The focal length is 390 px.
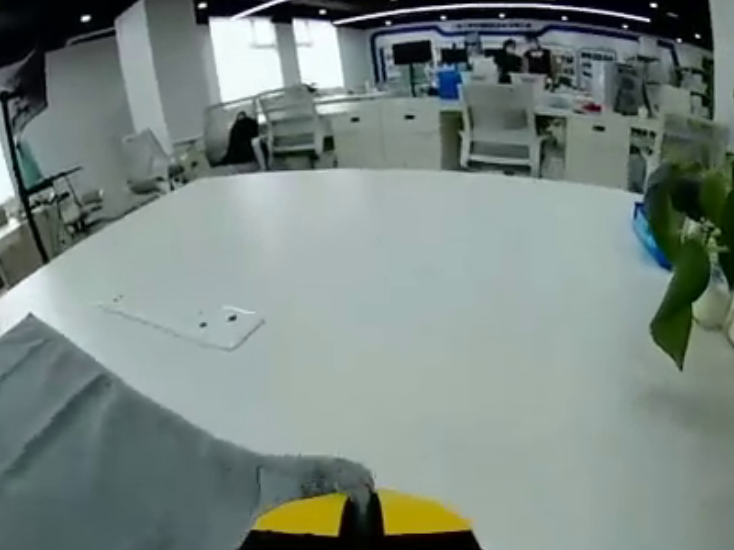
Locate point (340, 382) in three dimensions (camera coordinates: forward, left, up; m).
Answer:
(0.293, 0.020, -0.083)

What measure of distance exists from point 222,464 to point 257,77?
634.2 centimetres

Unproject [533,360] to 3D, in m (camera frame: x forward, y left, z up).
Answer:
(0.288, -0.134, -0.065)

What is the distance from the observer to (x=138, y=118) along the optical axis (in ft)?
12.395

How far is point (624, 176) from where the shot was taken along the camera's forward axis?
194.0cm

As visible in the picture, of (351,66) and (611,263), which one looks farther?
(351,66)

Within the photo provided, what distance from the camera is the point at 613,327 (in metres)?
0.309

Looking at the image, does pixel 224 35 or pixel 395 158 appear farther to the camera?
pixel 224 35

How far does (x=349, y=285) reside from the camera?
0.424 metres

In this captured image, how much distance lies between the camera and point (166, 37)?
11.297 ft

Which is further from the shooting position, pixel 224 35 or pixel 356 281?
pixel 224 35

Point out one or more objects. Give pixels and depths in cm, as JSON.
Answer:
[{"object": "towel", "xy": [55, 497], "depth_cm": 19.2}, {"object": "small white plate", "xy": [202, 323], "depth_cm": 38.9}, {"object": "table", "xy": [439, 314], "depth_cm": 35.7}]

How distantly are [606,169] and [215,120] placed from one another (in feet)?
9.201

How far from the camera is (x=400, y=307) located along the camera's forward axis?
1.233ft

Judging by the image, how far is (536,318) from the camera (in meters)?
0.335

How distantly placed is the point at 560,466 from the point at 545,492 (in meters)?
0.022

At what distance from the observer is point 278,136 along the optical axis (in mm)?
2785

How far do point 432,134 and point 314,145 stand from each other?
0.859 m
